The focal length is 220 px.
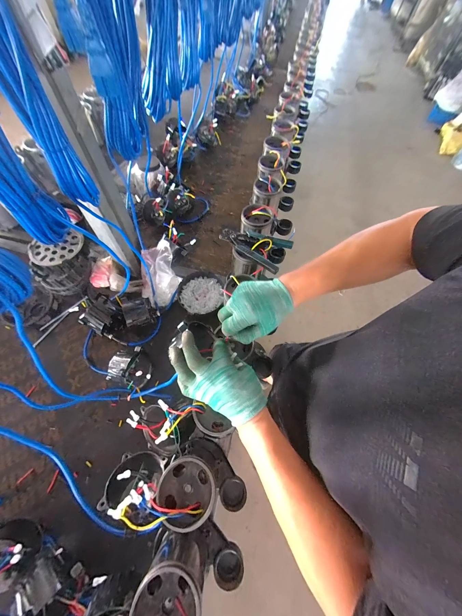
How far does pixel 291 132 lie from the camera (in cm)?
84.5

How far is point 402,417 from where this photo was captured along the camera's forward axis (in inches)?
8.11

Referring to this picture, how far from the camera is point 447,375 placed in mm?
185

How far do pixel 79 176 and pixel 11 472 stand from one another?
0.64m

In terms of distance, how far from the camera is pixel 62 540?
43.6 cm

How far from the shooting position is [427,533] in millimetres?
159

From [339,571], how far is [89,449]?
0.53 metres

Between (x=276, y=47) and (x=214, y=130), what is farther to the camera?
(x=276, y=47)

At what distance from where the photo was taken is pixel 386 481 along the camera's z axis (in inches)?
7.61

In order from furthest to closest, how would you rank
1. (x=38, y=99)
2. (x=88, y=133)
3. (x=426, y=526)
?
(x=88, y=133)
(x=38, y=99)
(x=426, y=526)

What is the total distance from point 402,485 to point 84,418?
0.63 m

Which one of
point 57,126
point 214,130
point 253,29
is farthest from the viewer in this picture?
point 253,29

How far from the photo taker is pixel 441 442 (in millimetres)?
169

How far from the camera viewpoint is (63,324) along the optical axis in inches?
25.35

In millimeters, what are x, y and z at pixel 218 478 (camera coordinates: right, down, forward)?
(-26, 367, 476)

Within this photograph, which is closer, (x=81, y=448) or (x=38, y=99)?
(x=38, y=99)

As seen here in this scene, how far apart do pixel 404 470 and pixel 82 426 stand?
24.98 inches

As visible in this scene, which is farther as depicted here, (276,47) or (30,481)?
(276,47)

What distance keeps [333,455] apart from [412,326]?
177 mm

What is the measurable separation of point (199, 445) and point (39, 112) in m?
0.64

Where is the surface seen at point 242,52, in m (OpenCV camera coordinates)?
(0.084, -1.816, 1.576)

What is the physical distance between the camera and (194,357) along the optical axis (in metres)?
0.34

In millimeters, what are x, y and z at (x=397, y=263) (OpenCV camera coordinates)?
(273, -74, 363)
